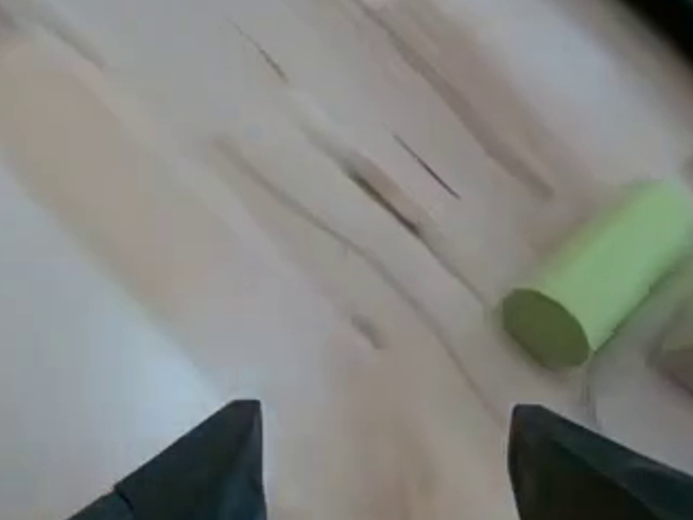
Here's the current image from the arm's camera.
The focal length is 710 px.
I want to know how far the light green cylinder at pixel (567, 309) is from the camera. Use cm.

About 19.7cm

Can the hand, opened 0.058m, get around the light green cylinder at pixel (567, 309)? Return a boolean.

True

